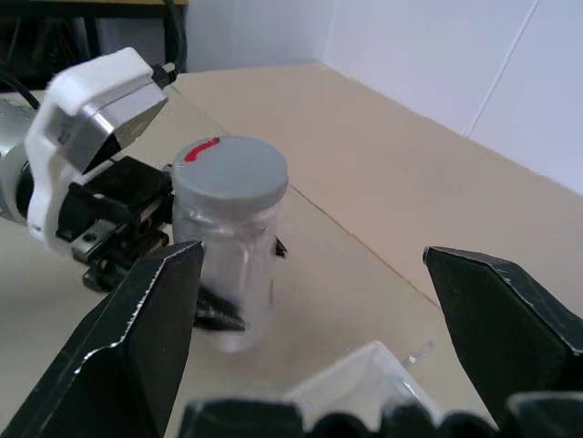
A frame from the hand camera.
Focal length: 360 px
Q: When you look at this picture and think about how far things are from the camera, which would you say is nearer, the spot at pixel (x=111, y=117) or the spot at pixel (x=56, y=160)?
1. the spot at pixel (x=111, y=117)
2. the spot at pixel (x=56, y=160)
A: 1.
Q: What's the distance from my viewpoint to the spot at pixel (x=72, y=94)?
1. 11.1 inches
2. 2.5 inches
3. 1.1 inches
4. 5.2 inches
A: 4.
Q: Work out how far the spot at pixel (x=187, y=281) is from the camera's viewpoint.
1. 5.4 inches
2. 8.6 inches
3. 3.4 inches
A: 3.
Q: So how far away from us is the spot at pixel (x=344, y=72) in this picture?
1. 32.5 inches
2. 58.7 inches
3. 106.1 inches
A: 1.
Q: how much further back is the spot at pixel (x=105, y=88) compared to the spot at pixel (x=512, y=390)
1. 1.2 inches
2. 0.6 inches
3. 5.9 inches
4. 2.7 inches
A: 4.
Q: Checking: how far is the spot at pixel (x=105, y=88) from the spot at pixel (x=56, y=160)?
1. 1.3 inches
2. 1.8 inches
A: 2.
